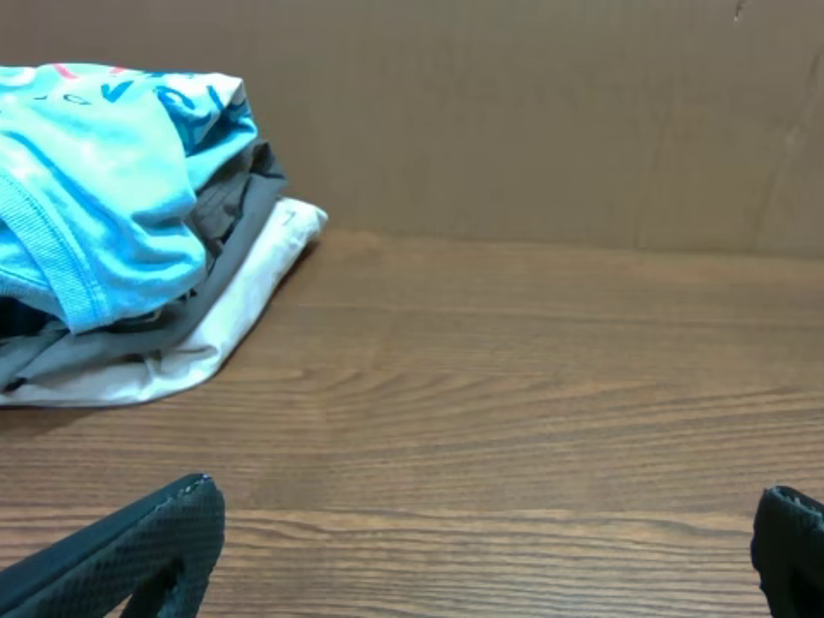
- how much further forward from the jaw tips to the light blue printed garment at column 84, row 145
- 24.2 cm.
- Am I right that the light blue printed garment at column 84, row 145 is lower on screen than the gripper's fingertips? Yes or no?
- No.
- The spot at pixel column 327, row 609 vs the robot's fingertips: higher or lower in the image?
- Lower.
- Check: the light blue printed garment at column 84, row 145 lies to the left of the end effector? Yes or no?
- Yes.
